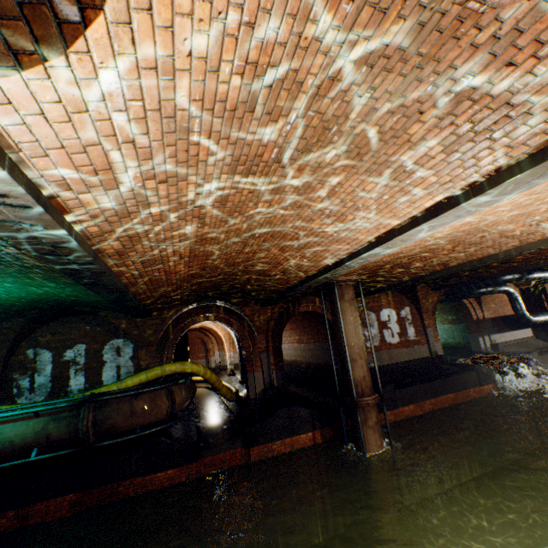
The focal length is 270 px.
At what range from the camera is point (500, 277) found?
13789 millimetres

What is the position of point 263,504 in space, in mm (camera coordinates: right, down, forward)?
(-368, 7928, 9414)

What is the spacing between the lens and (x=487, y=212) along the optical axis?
524cm

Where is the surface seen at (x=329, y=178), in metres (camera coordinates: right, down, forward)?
(0.67, -1.15, 3.31)

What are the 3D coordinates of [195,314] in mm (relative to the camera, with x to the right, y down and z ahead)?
(-3514, 1824, 12289)

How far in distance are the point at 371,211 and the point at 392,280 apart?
25.3 ft

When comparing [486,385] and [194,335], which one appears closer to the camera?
[486,385]

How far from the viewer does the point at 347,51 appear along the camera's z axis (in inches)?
71.9

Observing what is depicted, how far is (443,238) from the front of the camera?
6711mm

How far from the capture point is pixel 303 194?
364 centimetres

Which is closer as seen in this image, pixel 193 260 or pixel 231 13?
pixel 231 13

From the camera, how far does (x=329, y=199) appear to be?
12.4 feet

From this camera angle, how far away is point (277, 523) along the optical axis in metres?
9.41

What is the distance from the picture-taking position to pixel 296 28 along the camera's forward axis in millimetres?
1639

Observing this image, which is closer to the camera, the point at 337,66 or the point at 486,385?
the point at 337,66

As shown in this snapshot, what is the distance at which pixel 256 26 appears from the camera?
1.58 meters

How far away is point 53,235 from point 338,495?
1234cm

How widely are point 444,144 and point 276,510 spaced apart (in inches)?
463

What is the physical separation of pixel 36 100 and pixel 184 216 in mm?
2068

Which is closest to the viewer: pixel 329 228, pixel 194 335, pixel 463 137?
pixel 463 137

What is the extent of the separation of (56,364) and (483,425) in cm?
1883

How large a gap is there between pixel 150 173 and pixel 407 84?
2301mm

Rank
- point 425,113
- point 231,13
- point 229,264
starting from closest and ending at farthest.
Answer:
point 231,13
point 425,113
point 229,264
